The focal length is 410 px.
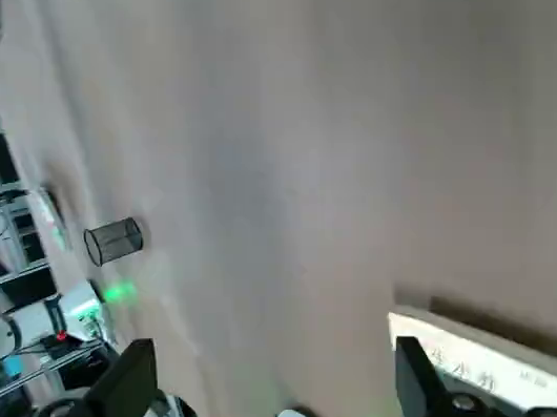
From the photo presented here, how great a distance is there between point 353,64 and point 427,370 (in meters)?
0.329

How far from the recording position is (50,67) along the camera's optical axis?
3.544 feet

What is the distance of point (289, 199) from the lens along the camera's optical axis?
20.29 inches

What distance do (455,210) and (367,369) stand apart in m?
0.250

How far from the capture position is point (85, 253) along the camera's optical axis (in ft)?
4.517

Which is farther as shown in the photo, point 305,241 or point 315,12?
point 305,241

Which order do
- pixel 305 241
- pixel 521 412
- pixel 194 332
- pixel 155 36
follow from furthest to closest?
pixel 194 332
pixel 155 36
pixel 305 241
pixel 521 412

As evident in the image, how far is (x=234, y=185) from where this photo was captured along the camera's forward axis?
0.598m

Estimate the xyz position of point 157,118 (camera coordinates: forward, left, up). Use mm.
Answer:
(715, 210, 158)

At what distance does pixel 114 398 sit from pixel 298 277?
1.459ft

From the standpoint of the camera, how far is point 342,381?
1.785ft

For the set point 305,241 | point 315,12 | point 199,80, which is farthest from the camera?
point 199,80

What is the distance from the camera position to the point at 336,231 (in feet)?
1.540

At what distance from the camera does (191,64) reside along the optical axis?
59.0 cm

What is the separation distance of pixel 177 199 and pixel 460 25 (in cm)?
56.6

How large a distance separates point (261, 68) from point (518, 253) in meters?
0.338

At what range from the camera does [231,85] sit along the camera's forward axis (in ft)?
1.748

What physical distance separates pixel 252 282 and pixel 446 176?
37.4 cm

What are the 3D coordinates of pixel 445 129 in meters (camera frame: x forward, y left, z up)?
(0.335, -0.141, 0.067)

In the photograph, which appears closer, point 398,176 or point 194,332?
point 398,176

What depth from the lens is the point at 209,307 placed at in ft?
2.571

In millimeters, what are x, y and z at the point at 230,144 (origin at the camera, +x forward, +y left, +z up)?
(575, 66, 90)

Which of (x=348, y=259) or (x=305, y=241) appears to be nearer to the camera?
(x=348, y=259)
